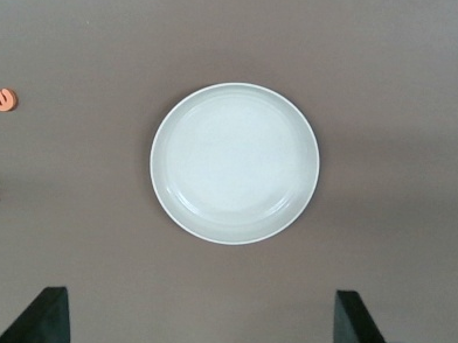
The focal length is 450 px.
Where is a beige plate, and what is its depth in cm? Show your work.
Position in the image: (235, 162)
Endpoints: (150, 163), (319, 163)
Apparent size = 319 - 150 = 169 px
True size ≈ 19.9 cm
Depth = focal length · true size / apparent size = 450 · 19.9 / 169 = 53.0 cm
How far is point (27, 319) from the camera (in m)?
0.126
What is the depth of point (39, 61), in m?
0.519
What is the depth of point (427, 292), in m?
0.602
